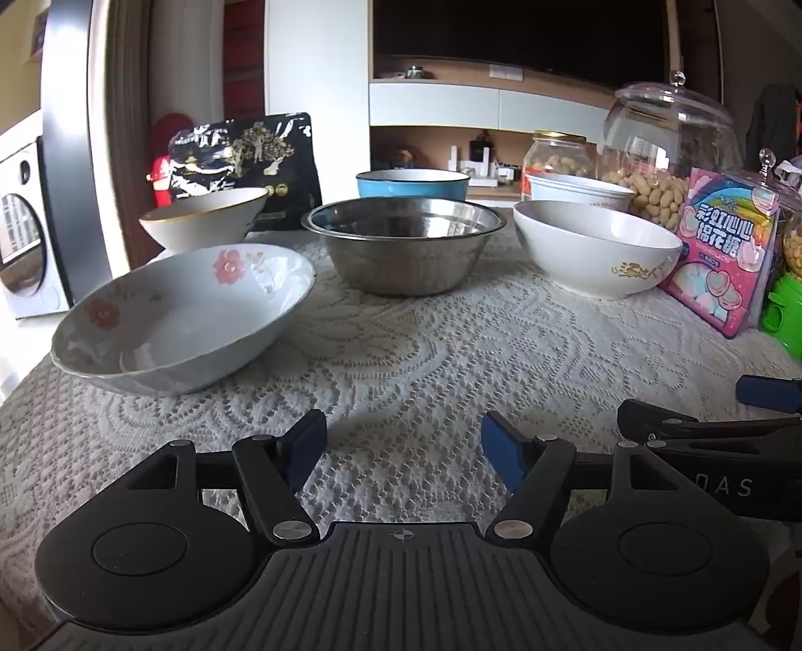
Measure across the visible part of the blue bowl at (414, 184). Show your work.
Real size ≈ 12.7 cm
Edge pixels: (356, 182), (468, 185)
Size in pixels = √((468 − 356)² + (185 − 182)²) = 112 px
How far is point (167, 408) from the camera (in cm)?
17.5
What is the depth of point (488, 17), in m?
1.277
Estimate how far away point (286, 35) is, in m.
1.188
